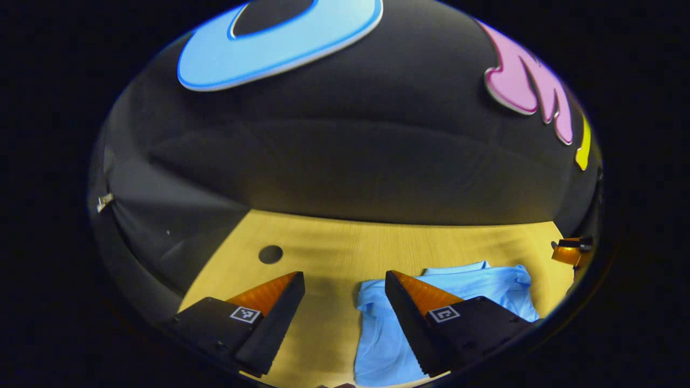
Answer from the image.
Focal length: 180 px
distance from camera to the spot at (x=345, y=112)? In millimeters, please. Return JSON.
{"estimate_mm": 168}

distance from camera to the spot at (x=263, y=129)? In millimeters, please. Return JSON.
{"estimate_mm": 190}

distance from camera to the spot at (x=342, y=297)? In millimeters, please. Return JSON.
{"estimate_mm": 249}

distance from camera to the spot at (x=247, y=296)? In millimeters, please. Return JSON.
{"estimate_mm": 84}

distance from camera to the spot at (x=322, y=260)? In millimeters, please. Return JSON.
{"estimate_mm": 322}

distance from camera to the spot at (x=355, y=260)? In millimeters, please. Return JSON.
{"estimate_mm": 320}

